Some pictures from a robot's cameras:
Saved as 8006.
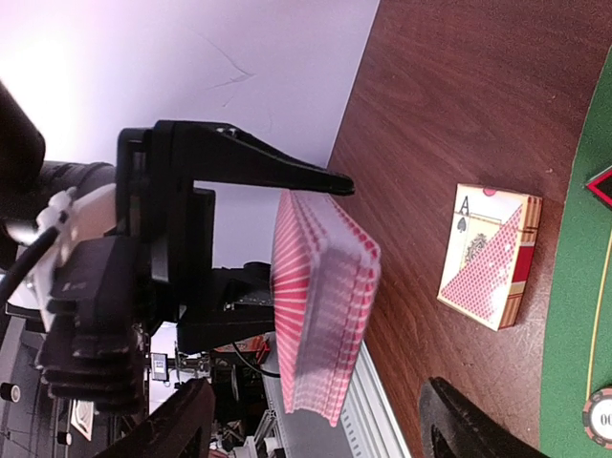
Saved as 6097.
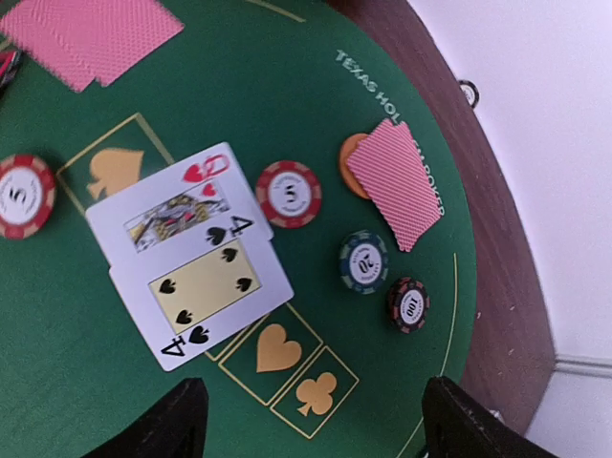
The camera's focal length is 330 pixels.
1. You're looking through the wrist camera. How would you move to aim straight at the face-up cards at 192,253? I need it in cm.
Left: 6.4 cm and up: 0.8 cm.
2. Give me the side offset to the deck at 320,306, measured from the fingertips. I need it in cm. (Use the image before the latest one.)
Right: 0.1 cm.
